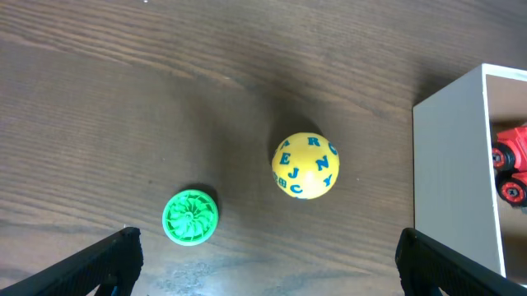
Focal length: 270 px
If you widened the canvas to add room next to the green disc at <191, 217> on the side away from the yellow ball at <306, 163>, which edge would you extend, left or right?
Left

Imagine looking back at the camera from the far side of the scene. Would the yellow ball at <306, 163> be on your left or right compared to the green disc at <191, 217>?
Left

